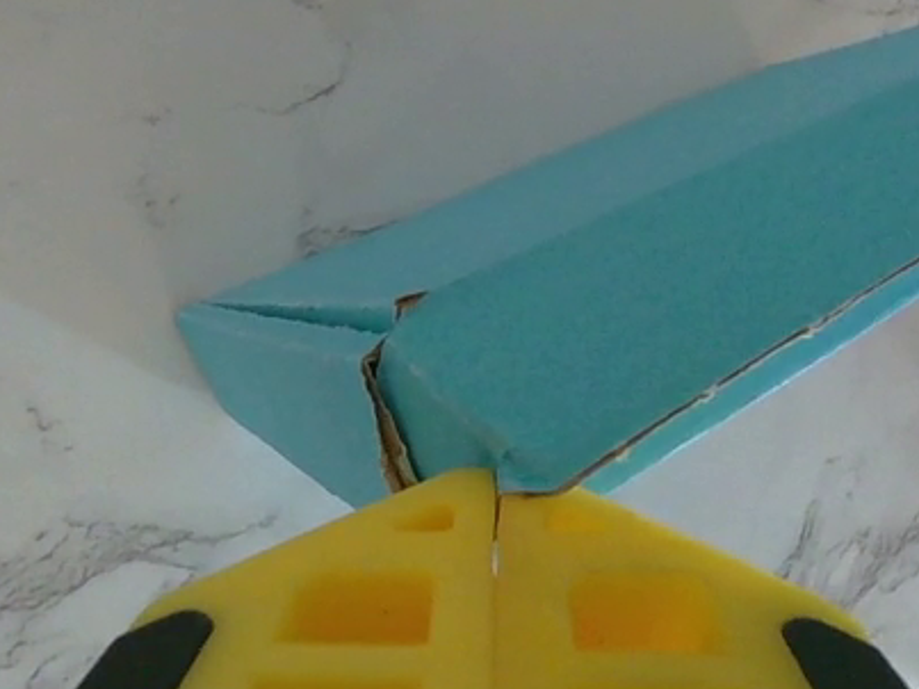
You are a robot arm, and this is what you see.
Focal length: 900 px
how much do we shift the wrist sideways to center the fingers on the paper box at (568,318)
Right 0.4 in

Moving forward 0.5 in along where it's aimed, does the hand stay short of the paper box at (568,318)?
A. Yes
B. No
A

